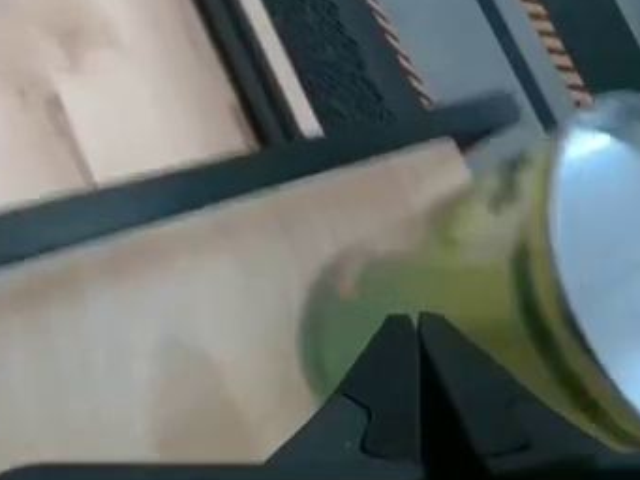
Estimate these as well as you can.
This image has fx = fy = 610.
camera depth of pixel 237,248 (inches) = 7.1
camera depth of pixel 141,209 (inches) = 6.8
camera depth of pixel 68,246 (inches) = 6.4
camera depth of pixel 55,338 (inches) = 6.0
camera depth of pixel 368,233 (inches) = 8.0
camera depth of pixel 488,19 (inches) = 82.3
